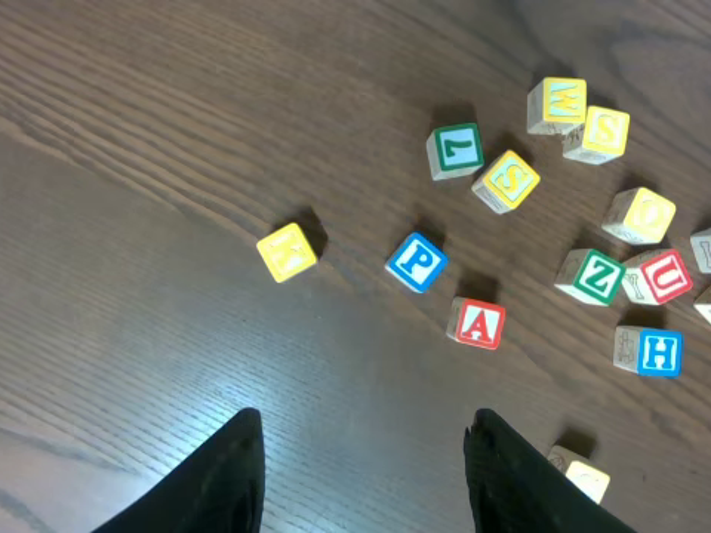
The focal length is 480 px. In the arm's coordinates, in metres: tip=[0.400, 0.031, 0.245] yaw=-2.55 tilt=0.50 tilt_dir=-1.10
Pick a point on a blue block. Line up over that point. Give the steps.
Blue block: pixel (415, 265)
Where the gripper would land: (336, 327)
Error right in the image ~ 0.051 m
Error up in the image ~ 0.044 m
Image right, in the arm's axes = (cos(yaw), sin(yaw)) = (cos(-2.55), sin(-2.55)) = (-0.830, -0.558)
Image up, in the arm's axes = (-sin(yaw), cos(yaw)) = (0.558, -0.830)
Move = error right * image right + error up * image up = 0.051 * (-0.830, -0.558) + 0.044 * (0.558, -0.830) = (-0.018, -0.065) m
Goal = tip + move = (0.400, 0.031) + (-0.018, -0.065) = (0.382, -0.034) m
Length of the move = sqrt((-0.018)**2 + (-0.065)**2) = 0.067 m
Already lined up (within 0.02 m)? 0.067 >= 0.02, so no
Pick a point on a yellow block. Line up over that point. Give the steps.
Yellow block: pixel (606, 120)
Where the gripper would land: (336, 327)
Error right in the image ~ 0.181 m
Error up in the image ~ 0.144 m
Image right, in the arm's axes = (cos(yaw), sin(yaw)) = (cos(-2.55), sin(-2.55)) = (-0.830, -0.558)
Image up, in the arm's axes = (-sin(yaw), cos(yaw)) = (0.558, -0.830)
Move = error right * image right + error up * image up = 0.181 * (-0.830, -0.558) + 0.144 * (0.558, -0.830) = (-0.070, -0.221) m
Goal = tip + move = (0.400, 0.031) + (-0.070, -0.221) = (0.330, -0.190) m
Length of the move = sqrt((-0.070)**2 + (-0.221)**2) = 0.232 m
Already lined up (within 0.02 m)? 0.232 >= 0.02, so no
